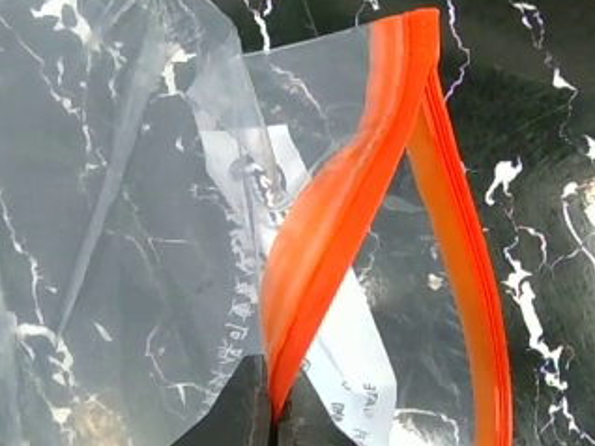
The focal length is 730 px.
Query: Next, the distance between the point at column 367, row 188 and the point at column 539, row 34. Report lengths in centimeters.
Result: about 23.0cm
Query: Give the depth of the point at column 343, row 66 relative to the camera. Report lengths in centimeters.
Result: about 31.8cm
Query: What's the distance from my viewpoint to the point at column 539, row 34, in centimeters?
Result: about 32.5cm
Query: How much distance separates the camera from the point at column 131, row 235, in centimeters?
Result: about 30.8cm
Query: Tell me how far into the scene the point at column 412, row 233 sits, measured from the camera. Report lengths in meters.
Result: about 0.315m
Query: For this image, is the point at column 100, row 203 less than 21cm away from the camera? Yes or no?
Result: no
